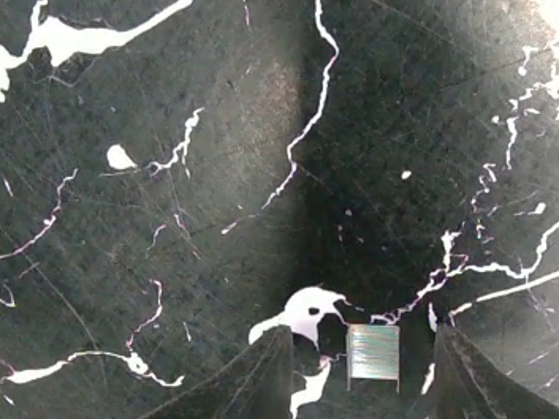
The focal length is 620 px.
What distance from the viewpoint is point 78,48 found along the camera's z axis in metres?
0.138

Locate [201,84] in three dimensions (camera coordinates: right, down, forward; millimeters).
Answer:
(-16, -26, 135)

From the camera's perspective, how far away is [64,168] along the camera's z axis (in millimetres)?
150

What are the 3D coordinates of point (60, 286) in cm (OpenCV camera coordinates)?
(-5.5, 2.0, 16.4)

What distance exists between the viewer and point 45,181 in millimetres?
152

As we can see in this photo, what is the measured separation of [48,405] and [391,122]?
0.128m

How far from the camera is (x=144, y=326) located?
6.45 inches

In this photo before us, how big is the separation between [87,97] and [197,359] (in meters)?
0.070

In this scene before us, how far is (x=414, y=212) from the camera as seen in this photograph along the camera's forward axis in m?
0.136

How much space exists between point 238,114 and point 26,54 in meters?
0.046

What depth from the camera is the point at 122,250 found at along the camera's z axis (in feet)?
0.511

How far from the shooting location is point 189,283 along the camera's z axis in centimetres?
15.6

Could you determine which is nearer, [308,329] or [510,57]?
[510,57]

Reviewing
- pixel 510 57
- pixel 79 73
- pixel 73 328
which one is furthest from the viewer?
pixel 73 328

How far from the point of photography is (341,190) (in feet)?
0.450

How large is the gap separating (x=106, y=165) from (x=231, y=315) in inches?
1.81

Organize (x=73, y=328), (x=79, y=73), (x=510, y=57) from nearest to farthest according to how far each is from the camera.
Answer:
(x=510, y=57) → (x=79, y=73) → (x=73, y=328)

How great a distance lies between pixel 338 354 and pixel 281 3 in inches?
3.29

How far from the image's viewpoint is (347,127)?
5.18 inches

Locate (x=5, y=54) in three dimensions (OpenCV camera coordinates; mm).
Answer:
(-57, -32, 142)

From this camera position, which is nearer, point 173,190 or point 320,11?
point 320,11

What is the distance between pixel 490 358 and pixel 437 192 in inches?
1.82

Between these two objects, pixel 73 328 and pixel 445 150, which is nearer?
pixel 445 150
